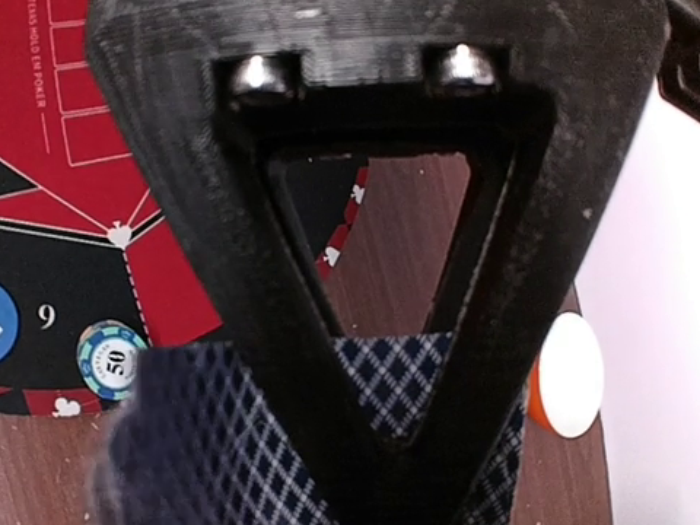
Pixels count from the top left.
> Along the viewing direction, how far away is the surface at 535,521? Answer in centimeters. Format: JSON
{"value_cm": 43.8}
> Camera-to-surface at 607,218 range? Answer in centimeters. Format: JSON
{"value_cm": 51.8}
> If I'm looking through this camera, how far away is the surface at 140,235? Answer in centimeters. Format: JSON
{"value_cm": 28.7}
